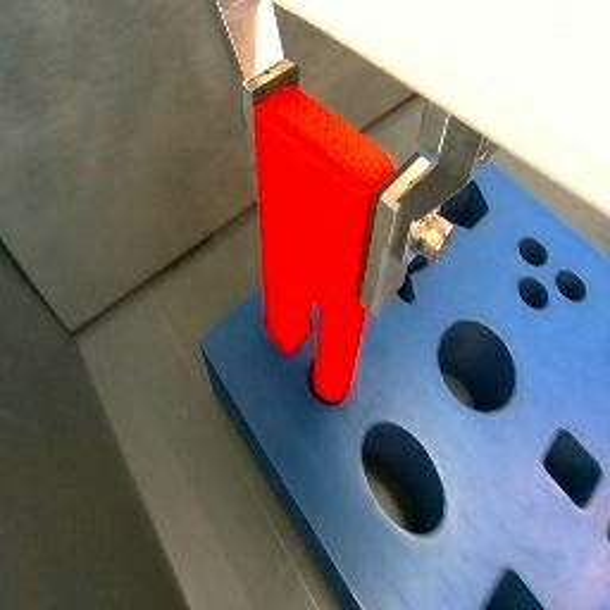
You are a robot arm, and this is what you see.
The depth of the surface at (534,434) exceeds that of the surface at (463,79) by 11.9 centimeters.
The estimated depth of the surface at (86,430) from the camera is 20.9 centimeters.
Of the two, the surface at (127,91) and the surface at (134,518), the one nearest the camera is the surface at (134,518).
Going straight from the surface at (134,518) to the surface at (127,91) covers 20.7 centimeters.
The distance from the camera to the surface at (86,358) is 25.3 centimeters.
In this image, the depth of the surface at (103,327) is roughly 26.3 centimeters.
